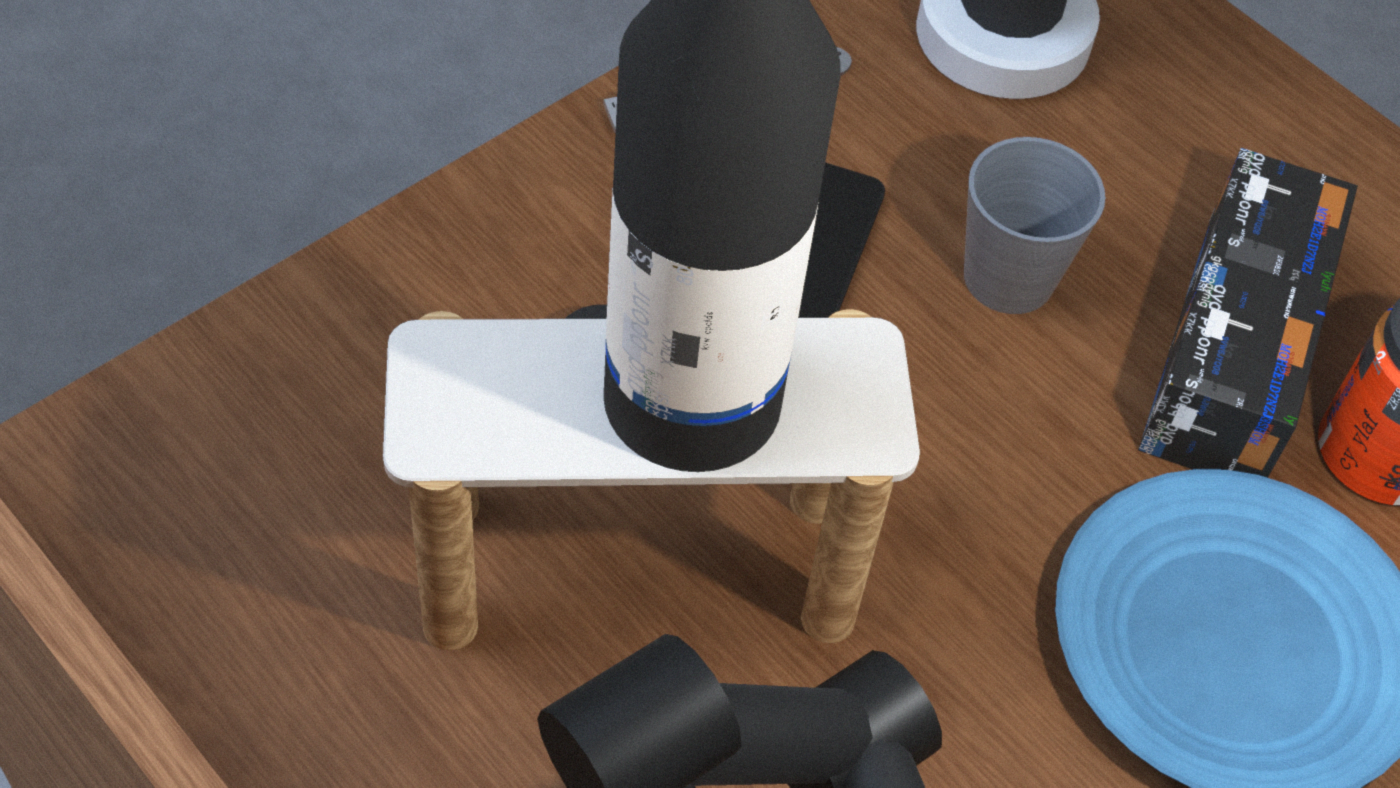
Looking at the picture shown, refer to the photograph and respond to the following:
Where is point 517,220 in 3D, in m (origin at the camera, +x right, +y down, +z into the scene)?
(-0.114, -0.109, 1.237)

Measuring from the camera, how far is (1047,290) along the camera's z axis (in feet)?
3.948

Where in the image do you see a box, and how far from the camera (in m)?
[1251, 319], 1.140 m

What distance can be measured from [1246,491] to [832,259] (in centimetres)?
28.6

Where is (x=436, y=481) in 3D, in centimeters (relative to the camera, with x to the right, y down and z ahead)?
(-12.5, 4.1, 93.2)

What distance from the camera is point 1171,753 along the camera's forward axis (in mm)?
1039

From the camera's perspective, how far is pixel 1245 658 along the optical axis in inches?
42.83

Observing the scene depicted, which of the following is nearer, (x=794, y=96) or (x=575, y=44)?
(x=794, y=96)

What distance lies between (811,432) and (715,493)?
0.590 feet

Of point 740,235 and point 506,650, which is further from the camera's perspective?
point 506,650

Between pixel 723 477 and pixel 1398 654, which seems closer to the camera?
pixel 723 477

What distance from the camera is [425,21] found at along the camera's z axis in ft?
8.192

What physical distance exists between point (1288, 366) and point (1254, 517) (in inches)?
3.49

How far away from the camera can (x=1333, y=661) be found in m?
1.090

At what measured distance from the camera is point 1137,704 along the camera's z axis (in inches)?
41.77

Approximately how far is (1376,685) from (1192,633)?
101 millimetres

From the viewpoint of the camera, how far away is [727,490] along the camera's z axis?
113.3 centimetres

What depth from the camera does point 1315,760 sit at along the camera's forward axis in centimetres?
104.6
